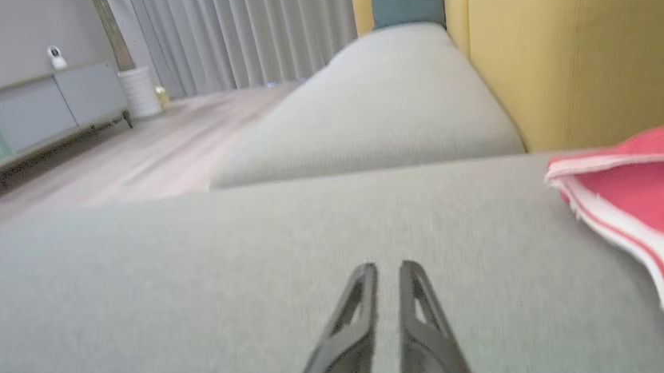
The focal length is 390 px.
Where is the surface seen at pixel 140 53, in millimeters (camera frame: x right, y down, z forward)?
(-1715, -1186, 3977)

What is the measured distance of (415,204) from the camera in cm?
34.8

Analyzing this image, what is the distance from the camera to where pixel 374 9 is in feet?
8.809

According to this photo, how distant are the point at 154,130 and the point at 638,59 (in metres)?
3.062

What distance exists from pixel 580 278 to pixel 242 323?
0.708ft

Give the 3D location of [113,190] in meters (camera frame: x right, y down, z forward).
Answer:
(-0.986, 0.027, 1.935)

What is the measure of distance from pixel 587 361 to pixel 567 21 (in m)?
0.473

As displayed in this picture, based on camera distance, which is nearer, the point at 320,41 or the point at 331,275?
the point at 331,275

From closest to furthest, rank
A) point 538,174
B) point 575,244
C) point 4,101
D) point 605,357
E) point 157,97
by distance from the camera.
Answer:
point 605,357 < point 575,244 < point 538,174 < point 4,101 < point 157,97

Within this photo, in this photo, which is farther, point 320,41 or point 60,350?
point 320,41

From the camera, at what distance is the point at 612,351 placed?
0.171 metres

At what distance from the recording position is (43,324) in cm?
31.4

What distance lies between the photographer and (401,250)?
0.931 ft

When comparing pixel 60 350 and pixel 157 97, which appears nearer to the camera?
pixel 60 350

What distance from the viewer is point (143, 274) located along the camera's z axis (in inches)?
13.54

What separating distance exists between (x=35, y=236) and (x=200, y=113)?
9.416 ft

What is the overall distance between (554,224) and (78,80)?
318.6cm

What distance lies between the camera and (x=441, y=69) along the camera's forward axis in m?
1.046

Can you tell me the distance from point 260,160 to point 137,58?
3.762m

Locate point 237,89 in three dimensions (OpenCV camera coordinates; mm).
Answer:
(-887, -918, 4095)

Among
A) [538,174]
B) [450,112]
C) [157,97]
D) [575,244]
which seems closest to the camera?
[575,244]

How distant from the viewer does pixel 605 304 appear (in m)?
0.197

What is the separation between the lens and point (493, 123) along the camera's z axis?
656mm
